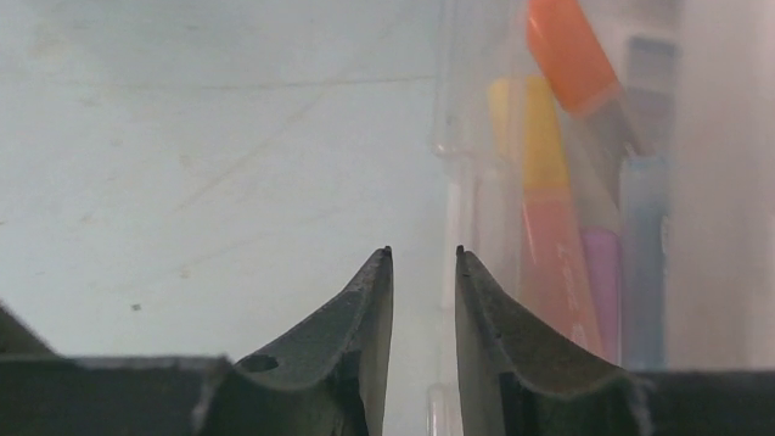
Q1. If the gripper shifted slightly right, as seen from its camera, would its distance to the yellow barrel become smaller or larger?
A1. smaller

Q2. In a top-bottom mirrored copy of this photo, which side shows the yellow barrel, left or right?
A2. right

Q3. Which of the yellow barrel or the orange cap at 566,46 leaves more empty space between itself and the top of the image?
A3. the yellow barrel

